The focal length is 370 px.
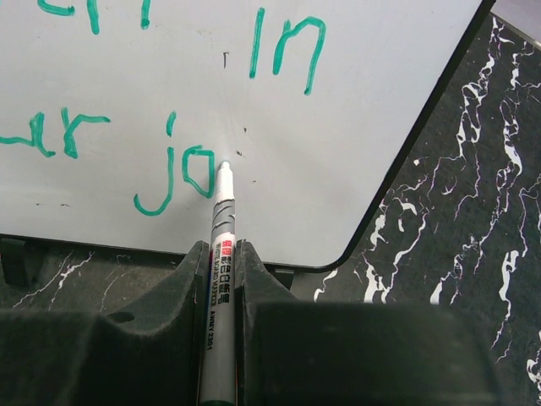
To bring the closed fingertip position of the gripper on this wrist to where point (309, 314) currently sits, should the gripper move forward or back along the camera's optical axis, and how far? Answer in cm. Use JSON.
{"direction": "back", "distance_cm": 11.5}

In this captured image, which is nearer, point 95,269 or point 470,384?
point 470,384

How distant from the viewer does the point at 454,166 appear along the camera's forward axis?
36.1 centimetres

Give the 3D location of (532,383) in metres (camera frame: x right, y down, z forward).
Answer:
(0.212, 0.147, 0.310)

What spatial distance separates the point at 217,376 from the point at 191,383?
0.048ft

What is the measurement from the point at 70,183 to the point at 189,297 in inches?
5.24

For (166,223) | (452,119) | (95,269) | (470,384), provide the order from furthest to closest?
(452,119) > (95,269) > (166,223) > (470,384)

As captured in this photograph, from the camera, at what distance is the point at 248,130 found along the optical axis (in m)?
0.18

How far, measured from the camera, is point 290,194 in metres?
0.21

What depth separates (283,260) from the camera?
244mm

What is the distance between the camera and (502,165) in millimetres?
382

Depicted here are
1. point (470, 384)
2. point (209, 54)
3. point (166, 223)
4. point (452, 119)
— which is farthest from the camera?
point (452, 119)

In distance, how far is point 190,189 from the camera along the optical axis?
199 millimetres

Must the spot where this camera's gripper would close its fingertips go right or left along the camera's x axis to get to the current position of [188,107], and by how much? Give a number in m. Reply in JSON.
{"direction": "left", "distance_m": 0.019}

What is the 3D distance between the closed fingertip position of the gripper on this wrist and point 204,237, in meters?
0.08

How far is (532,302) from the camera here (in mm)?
337

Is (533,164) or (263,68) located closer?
(263,68)

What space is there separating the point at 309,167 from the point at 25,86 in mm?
142

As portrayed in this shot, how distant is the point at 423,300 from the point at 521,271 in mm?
113

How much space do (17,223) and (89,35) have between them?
0.12m

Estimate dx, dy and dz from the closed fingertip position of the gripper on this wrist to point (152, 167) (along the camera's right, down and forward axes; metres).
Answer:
(-0.042, -0.038, 0.039)

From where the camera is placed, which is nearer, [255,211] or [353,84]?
[353,84]

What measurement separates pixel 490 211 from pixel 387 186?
0.637 ft

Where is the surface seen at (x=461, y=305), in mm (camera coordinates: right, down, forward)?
(157, 85, 312)

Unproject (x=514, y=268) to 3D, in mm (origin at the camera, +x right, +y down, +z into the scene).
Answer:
(218, 59, 343)

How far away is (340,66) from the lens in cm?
17.0

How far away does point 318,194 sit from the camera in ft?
0.70
